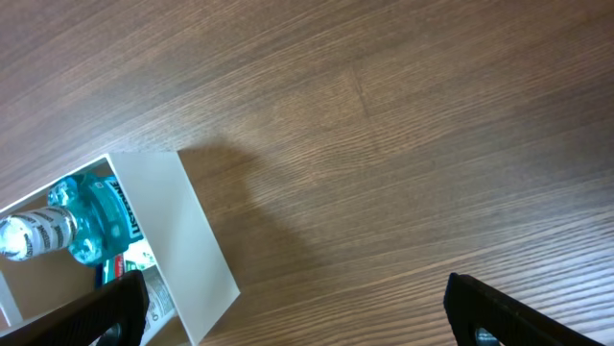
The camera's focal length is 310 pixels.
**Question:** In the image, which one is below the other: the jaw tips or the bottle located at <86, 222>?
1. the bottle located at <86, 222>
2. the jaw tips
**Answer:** 2

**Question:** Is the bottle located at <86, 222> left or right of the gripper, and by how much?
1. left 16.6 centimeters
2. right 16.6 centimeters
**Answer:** 1

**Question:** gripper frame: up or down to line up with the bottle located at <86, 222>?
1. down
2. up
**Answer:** 1

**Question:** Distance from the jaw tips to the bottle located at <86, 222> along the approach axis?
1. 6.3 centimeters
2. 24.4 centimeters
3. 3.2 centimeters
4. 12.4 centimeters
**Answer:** 4

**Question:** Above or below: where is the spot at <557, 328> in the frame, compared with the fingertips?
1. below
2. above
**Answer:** 1

